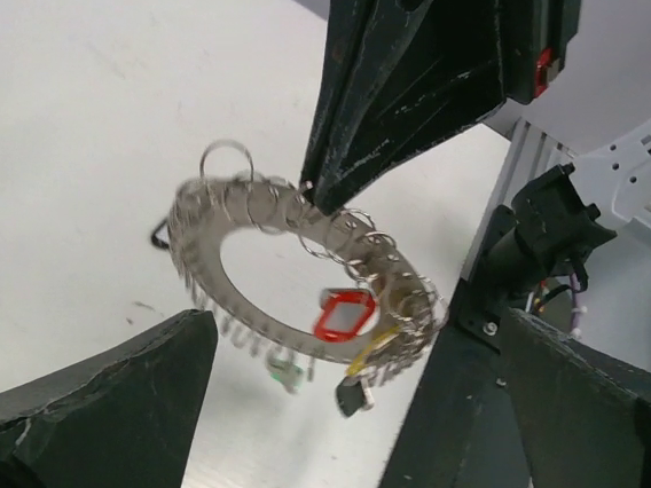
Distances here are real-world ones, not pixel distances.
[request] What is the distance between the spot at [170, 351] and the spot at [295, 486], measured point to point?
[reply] About 10.9 in.
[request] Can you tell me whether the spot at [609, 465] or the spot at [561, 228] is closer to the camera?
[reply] The spot at [609, 465].
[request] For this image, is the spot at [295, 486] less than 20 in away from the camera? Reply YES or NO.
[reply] YES.
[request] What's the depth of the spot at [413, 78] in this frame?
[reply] About 6.4 in.
